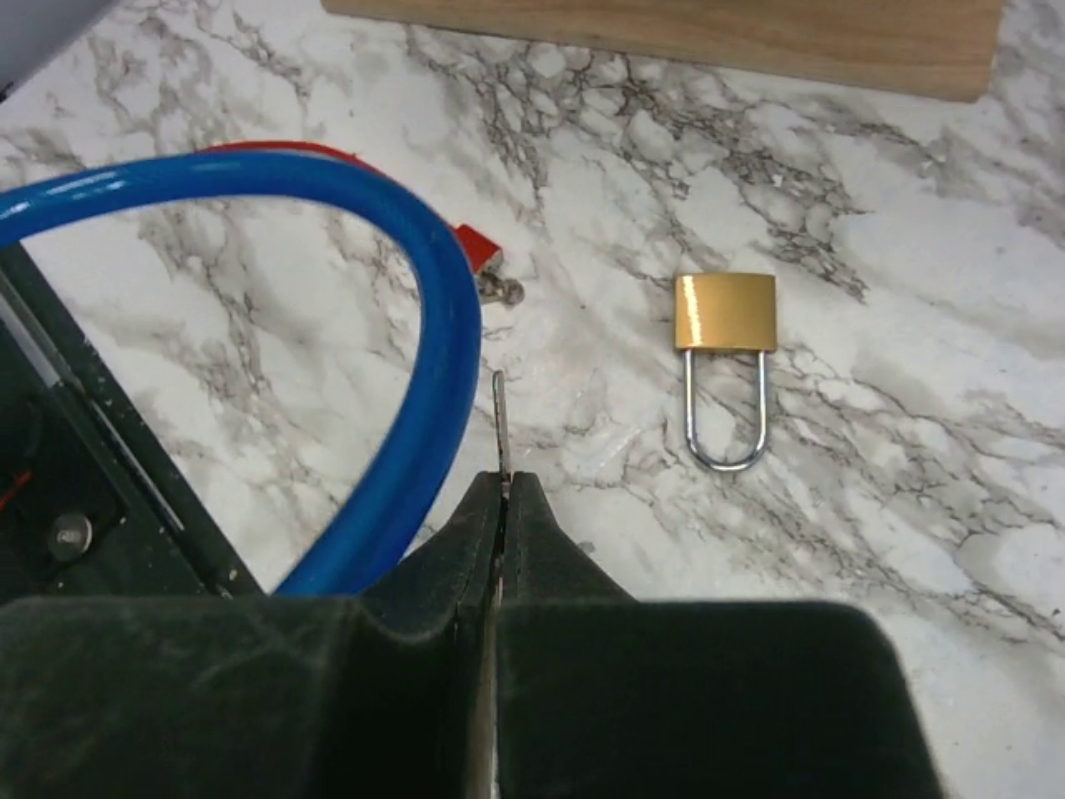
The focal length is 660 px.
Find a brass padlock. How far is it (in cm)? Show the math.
Pixel: (726, 308)
Endpoints: (726, 273), (726, 471)
Span in pixels = 471 - 273 = 198 px
Real span ≈ 11.3 cm
Distance from the camera = focal length * real span / span in pixels = 660 * 11.3 / 198 = 37.7 cm
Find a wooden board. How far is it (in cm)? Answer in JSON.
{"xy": [896, 45], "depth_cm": 39.4}
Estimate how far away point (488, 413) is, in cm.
39.5
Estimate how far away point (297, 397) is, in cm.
41.3
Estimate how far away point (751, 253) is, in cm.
39.1
